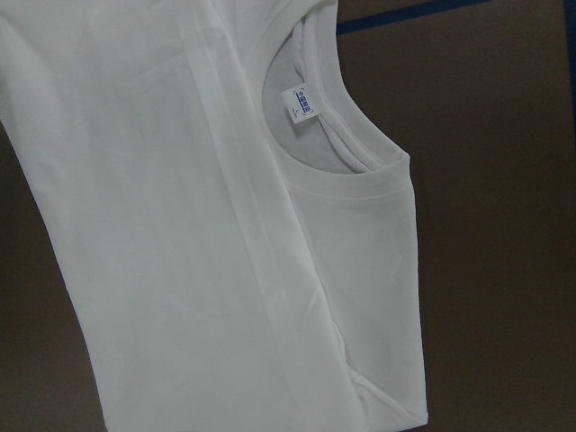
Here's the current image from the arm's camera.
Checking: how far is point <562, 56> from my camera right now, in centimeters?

29 cm.

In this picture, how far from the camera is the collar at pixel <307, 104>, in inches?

14 in.

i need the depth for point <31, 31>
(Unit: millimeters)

428 mm.

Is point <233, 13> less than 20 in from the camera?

Yes.

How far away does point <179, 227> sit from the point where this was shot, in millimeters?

382 mm.

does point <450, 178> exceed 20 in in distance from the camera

No.

